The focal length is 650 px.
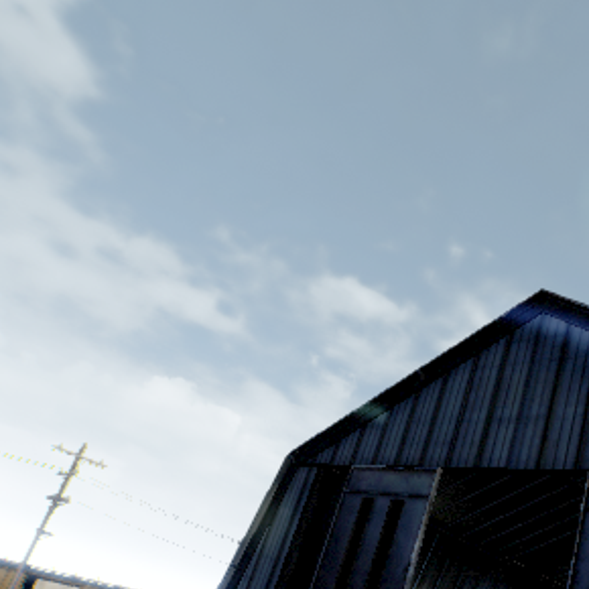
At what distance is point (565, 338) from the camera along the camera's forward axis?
19.4 m

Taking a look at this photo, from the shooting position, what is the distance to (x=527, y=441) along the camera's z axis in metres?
18.4

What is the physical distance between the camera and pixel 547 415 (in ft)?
60.0

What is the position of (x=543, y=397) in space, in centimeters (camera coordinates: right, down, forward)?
(774, 329, 1881)

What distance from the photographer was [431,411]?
22.6m

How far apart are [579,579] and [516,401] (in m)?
6.35

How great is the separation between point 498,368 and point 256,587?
1291 cm

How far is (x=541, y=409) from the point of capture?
18.6 m

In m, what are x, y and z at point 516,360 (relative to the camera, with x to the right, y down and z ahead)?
(7.49, 2.33, 20.59)

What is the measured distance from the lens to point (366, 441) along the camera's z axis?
970 inches

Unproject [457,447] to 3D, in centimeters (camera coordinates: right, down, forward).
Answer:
(549, 524, 2055)

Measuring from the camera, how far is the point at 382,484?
22.3m

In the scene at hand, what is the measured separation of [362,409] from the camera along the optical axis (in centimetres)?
2555

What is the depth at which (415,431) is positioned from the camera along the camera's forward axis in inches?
893
